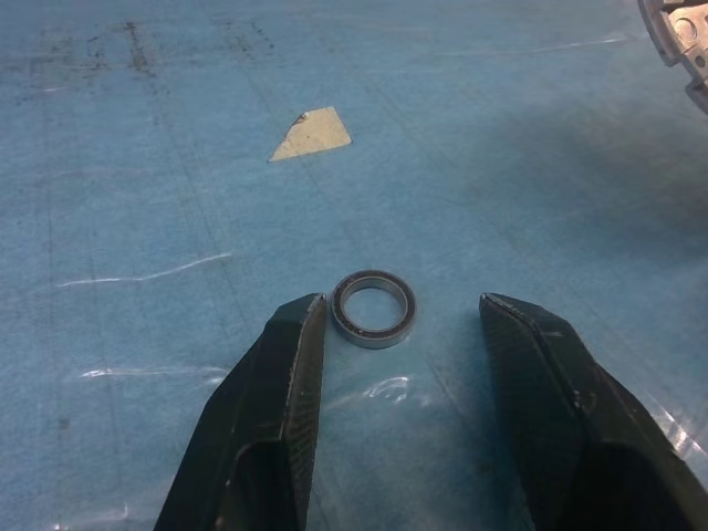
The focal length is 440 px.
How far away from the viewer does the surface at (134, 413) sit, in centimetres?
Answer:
9.6 centimetres or so.
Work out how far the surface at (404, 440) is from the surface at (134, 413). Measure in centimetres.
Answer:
I'd say 5.9 centimetres.
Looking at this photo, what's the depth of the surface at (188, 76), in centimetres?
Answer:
18.2 centimetres or so.
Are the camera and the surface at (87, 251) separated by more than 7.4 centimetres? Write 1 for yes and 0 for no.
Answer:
1
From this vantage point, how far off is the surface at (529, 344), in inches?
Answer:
Depth: 3.2 inches.
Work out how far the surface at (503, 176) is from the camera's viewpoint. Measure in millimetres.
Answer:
That's 149 millimetres.
